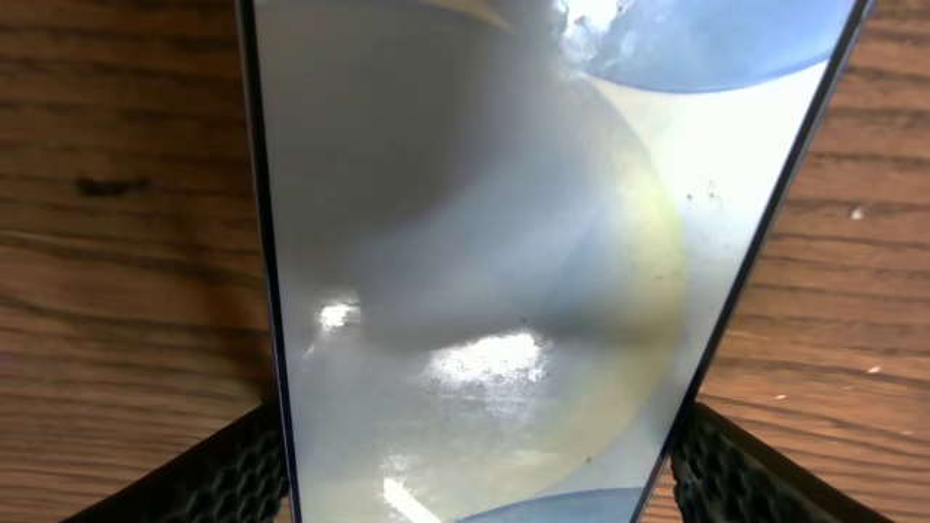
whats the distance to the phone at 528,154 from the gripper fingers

57 mm

